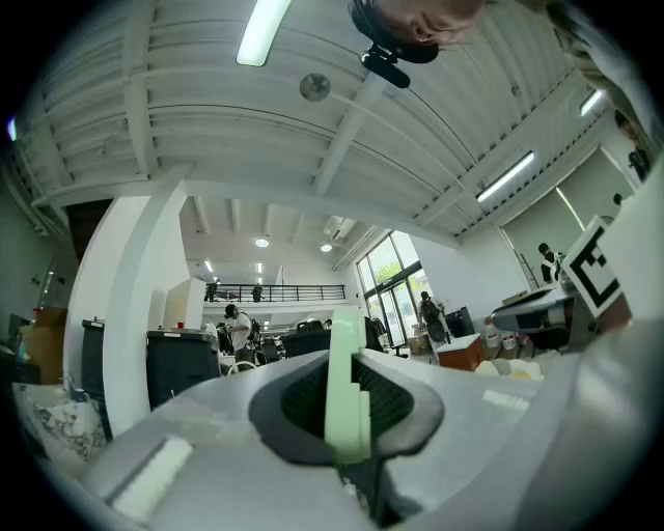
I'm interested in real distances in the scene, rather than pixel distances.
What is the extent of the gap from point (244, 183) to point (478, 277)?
454.7 cm

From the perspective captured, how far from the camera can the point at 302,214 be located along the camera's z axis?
571.2 centimetres

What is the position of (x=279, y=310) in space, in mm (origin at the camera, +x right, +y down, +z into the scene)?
(-2214, 1634, 5910)

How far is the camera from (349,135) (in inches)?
41.80

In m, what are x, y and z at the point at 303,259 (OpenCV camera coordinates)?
(-1.477, -0.463, 7.152)

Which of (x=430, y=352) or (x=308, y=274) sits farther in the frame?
(x=308, y=274)

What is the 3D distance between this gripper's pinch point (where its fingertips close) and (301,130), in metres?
1.643

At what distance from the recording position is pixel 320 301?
6.731 meters

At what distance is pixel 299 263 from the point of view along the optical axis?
7017 mm

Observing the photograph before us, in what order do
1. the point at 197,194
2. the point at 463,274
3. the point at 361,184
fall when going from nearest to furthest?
the point at 197,194 < the point at 361,184 < the point at 463,274

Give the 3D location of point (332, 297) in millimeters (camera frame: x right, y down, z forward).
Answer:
(-123, 1266, 7091)

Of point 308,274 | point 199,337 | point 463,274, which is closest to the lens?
point 199,337

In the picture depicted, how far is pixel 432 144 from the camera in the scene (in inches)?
50.65

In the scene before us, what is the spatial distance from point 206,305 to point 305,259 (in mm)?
4561

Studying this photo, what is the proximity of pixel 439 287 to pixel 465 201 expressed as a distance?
7.684 ft

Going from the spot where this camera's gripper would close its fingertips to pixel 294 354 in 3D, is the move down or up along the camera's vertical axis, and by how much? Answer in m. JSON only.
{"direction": "down", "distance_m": 0.623}

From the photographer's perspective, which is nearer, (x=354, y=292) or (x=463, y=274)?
(x=463, y=274)

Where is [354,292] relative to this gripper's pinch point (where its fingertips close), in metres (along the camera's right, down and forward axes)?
(0.875, 1.026, 7.002)

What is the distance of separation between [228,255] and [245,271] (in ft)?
3.150

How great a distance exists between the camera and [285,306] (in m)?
6.062

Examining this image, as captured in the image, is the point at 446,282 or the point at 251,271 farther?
the point at 251,271

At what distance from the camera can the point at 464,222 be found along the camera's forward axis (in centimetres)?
275.9

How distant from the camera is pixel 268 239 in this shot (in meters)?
6.605

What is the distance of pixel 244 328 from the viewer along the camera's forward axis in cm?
209.4

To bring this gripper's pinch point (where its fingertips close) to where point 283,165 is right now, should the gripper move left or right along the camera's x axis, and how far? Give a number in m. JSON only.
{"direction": "left", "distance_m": 0.526}

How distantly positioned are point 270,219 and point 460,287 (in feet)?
21.693

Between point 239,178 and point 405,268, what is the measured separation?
5.153 metres
